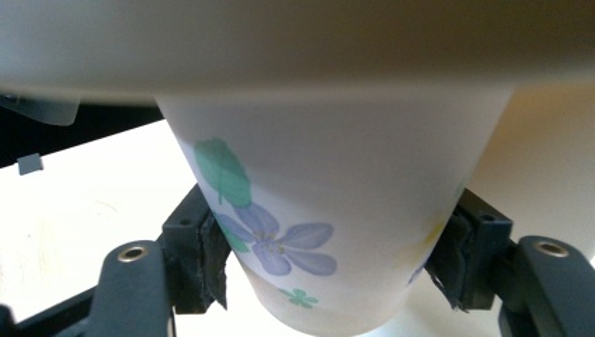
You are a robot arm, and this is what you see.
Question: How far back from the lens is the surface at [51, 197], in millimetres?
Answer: roughly 293 mm

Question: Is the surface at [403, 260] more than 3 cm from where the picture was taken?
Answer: yes

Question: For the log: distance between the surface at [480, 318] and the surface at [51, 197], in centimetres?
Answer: roughly 36.9 cm

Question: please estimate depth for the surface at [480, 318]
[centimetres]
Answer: roughly 17.7 cm

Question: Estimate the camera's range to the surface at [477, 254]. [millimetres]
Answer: roughly 71 mm

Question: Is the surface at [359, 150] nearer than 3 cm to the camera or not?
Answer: no

